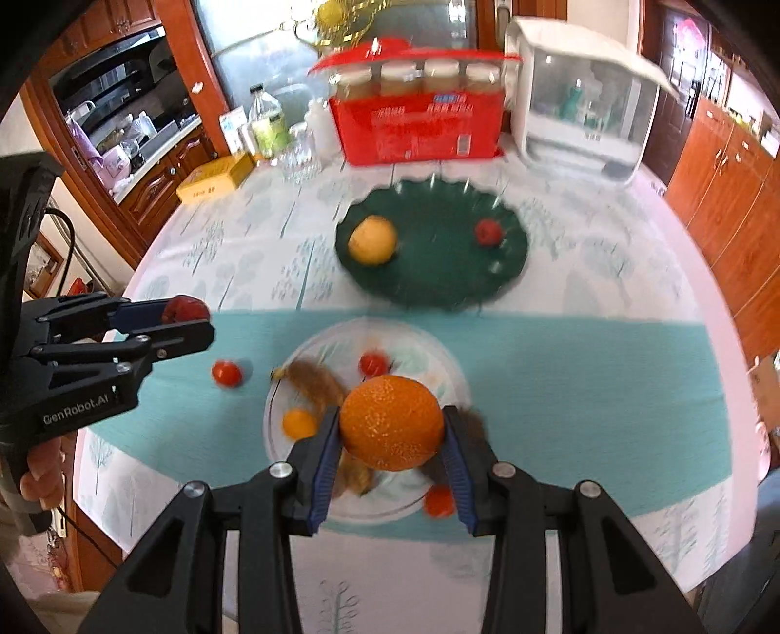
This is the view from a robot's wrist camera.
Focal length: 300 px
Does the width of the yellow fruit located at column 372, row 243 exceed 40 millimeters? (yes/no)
Yes
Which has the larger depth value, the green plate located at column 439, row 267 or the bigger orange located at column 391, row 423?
Between the bigger orange located at column 391, row 423 and the green plate located at column 439, row 267, the one that lies farther from the camera is the green plate.
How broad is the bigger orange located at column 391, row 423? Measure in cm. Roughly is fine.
The span of the bigger orange located at column 391, row 423 from edge to edge is 4 centimeters.
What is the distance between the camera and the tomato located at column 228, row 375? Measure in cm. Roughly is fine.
In this image, the depth of the tomato located at column 228, row 375 is roughly 28 centimeters.
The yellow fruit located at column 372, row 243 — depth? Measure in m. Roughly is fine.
The distance from the camera to the yellow fruit located at column 372, row 243 is 0.31 meters.
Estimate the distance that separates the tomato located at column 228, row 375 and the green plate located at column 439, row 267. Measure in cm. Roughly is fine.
Between the tomato located at column 228, row 375 and the green plate located at column 439, row 267, the distance is 27 centimeters.
